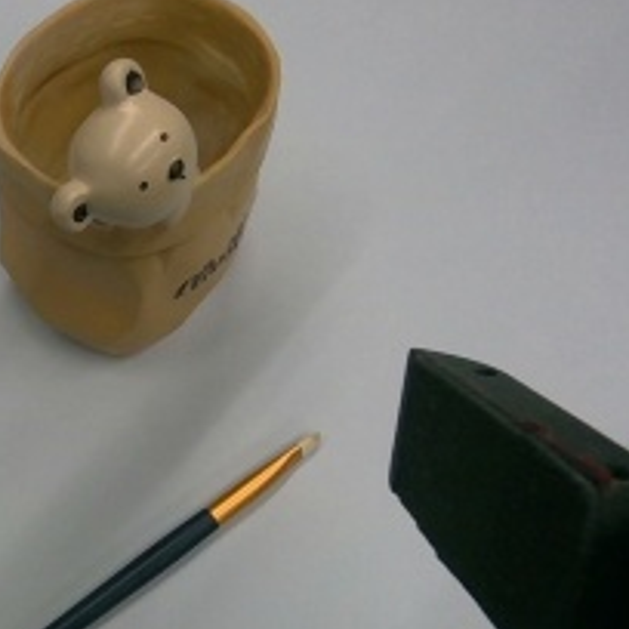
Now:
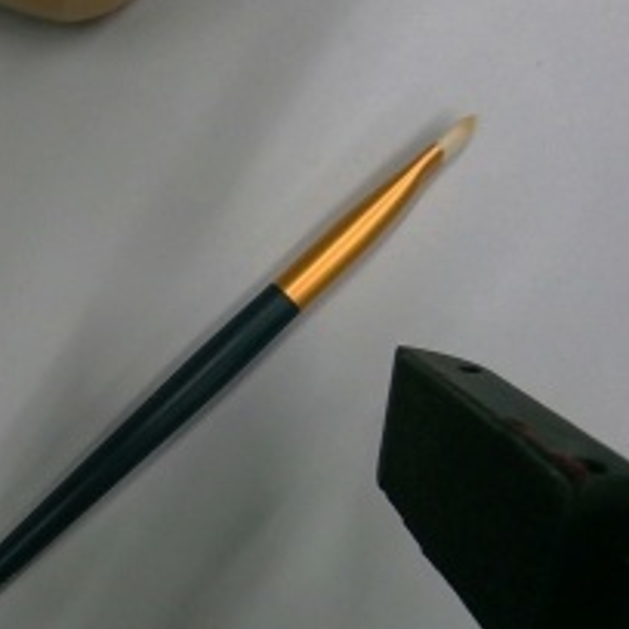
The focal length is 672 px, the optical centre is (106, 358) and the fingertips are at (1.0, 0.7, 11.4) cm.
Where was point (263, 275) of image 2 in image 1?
[198, 505]
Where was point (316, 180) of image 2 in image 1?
[233, 455]
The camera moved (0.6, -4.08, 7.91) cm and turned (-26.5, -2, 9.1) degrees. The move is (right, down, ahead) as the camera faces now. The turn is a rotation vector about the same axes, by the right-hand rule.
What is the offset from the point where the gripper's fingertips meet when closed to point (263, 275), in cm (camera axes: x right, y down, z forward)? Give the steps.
In image 1: (198, 505)
Lens distortion: small
Without the rotation = (198, 505) rotated by (26.5, 2, -9.1) degrees = (221, 171)
Shift in y = 171 - 275 = -104 px
Pixels from centre = 171 - 358 = -187 px
Depth = (focal length * move down - pixels from centre * move ahead) / shift = (672 * (-4.08) - (-187) * 7.91) / (-104) = (-2741.76 - (-1479.17)) / (-104) = -1262.59 / (-104) = 12.1 cm
Right of the camera = (x - centre x) * depth / focal length = (263 - 106) * 12.1 / 672 = 2.8 cm
Down from the camera = (y - centre y) * depth / focal length = (275 - 358) * 12.1 / 672 = -1.5 cm
Offset = (right, down, depth) - fingertips = (2.8, -1.5, 12.1) - (1.0, 0.7, 11.4) = (1.8, -2.2, 0.7) cm
Between the fingers? no
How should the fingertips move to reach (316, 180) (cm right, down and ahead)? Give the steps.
In image 1: (233, 455)
Lens distortion: small
Without the rotation = (233, 455) rotated by (26.5, 2, -9.1) degrees = (253, 111)
Shift in y = 111 - 180 = -69 px
Pixels from centre = 111 - 358 = -247 px
Depth = (focal length * move down - pixels from centre * move ahead) / shift = (672 * (-4.08) - (-247) * 7.91) / (-69) = (-2741.76 - (-1953.77)) / (-69) = -787.99 / (-69) = 11.4 cm
Right of the camera = (x - centre x) * depth / focal length = (316 - 106) * 11.4 / 672 = 3.6 cm
Down from the camera = (y - centre y) * depth / focal length = (180 - 358) * 11.4 / 672 = -3.0 cm
Offset = (right, down, depth) - fingertips = (3.6, -3.0, 11.4) - (1.0, 0.7, 11.4) = (2.6, -3.7, 0.0) cm
Between the fingers? no
